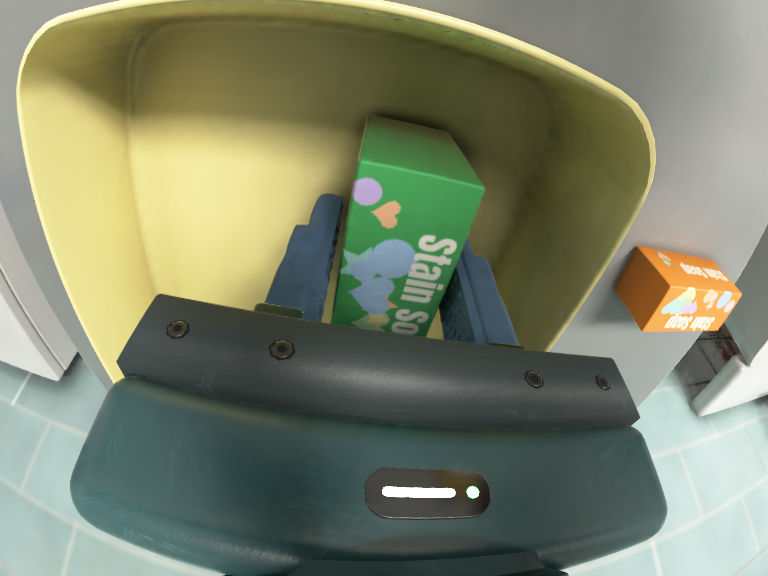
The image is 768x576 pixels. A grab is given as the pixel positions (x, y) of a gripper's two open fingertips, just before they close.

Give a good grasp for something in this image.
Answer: [[627, 320], [667, 229]]

